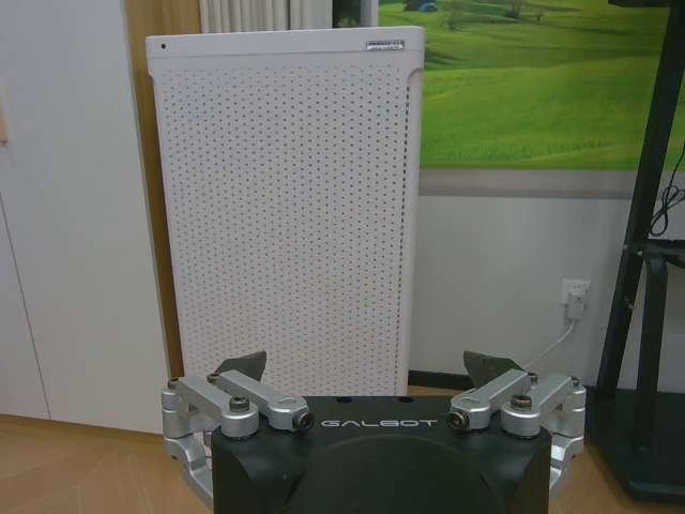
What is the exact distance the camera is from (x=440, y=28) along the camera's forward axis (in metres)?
1.194

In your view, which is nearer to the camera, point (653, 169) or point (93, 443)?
point (653, 169)

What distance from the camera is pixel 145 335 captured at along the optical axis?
41.92 inches

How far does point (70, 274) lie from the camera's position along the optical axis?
3.447 feet

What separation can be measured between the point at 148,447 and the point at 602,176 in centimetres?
154.0

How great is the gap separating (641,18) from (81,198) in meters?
1.494

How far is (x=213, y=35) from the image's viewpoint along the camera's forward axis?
0.806 meters

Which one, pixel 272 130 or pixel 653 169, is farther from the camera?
pixel 653 169

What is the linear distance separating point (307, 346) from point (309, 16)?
85.5cm

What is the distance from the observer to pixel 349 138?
81.8 centimetres

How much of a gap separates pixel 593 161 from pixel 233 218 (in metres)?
1.035

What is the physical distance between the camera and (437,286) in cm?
141.0

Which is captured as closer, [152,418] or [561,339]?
[152,418]

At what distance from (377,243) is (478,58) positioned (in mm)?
715

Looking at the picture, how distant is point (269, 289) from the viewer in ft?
3.088

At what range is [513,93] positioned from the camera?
1.208 metres

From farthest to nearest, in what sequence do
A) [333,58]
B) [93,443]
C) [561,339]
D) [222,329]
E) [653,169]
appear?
[561,339], [93,443], [653,169], [222,329], [333,58]

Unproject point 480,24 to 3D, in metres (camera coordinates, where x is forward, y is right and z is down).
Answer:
(1.174, 0.383, -0.673)

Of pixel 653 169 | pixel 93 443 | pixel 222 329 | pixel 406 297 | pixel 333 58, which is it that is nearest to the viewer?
pixel 333 58

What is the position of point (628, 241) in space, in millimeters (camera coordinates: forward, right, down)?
(1144, 780, -60)

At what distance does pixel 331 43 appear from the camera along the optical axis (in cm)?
77.5

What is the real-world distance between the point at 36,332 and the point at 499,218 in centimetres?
136.2

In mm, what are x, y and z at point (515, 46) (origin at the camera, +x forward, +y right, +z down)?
(1175, 483, -610)
